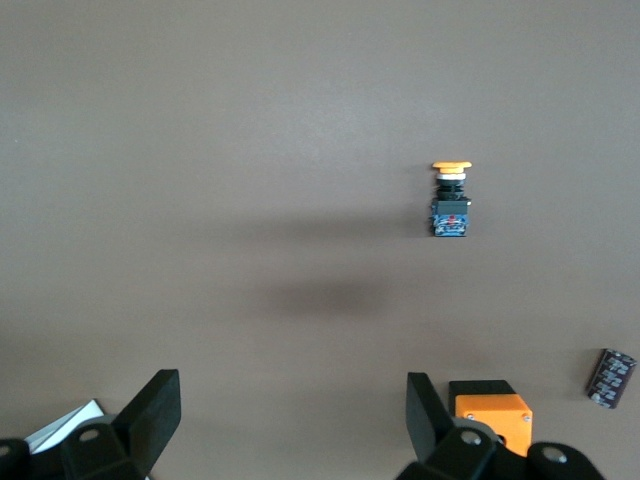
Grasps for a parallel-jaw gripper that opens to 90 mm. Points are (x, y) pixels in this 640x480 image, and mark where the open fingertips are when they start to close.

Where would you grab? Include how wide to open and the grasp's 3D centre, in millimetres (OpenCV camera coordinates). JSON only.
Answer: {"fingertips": [[422, 198], [474, 198]], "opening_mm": 57, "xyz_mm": [139, -48, 428]}

